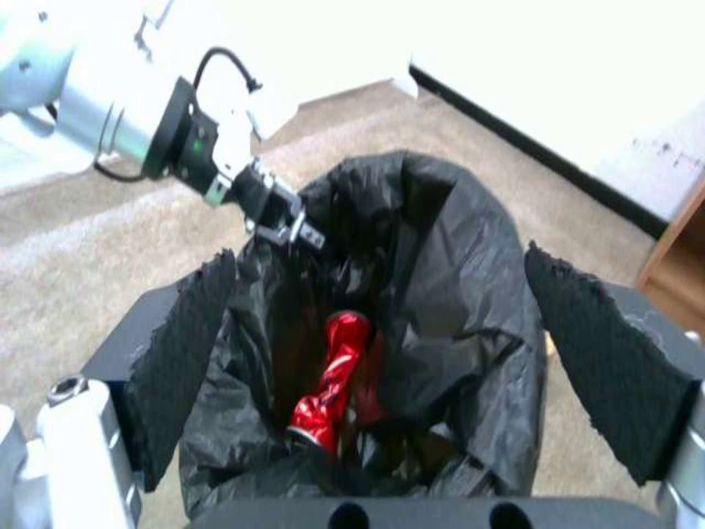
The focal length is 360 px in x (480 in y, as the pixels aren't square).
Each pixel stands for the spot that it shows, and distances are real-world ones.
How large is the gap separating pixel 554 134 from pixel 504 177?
0.237m

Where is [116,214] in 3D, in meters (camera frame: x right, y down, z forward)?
(-0.578, -0.091, 0.854)

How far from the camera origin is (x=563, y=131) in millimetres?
1237

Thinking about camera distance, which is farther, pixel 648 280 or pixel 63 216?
pixel 648 280

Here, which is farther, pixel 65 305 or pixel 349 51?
pixel 349 51

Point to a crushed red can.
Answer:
(330, 393)

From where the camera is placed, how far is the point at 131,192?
2.956ft

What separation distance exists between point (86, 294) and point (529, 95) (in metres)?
1.397

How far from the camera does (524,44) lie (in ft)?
4.136

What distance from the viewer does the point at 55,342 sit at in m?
0.635

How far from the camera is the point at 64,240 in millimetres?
782

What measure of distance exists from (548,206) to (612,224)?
20.6 centimetres

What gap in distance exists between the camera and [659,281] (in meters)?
0.897

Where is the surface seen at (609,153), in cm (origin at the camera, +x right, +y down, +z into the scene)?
(82.5, -27.1, 115.6)

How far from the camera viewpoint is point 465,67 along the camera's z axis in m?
1.437

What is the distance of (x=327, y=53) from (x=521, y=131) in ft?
2.460

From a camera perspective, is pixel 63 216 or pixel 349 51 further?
pixel 349 51

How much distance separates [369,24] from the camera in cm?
135.6
